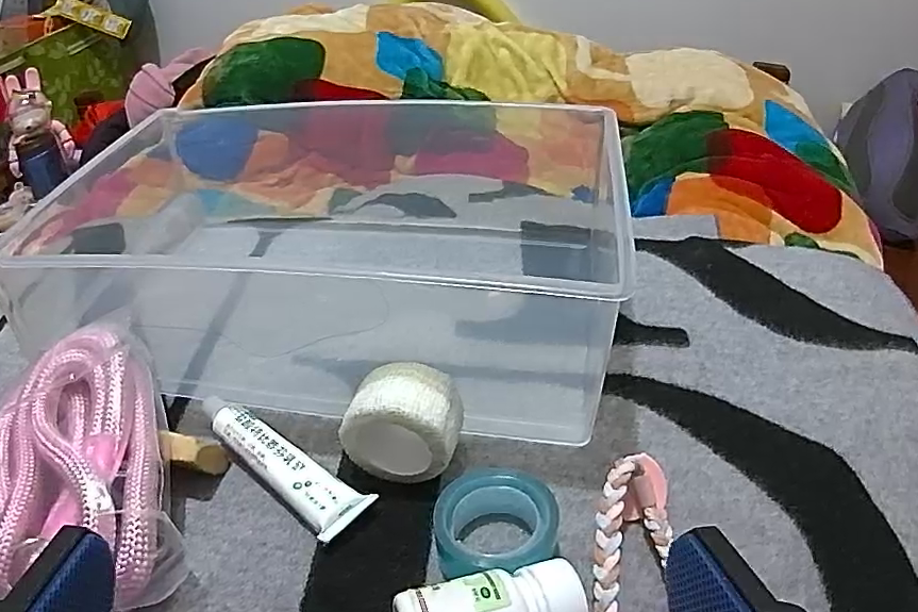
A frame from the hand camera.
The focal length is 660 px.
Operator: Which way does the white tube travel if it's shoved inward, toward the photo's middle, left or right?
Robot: right
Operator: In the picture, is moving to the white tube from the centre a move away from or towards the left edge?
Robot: towards
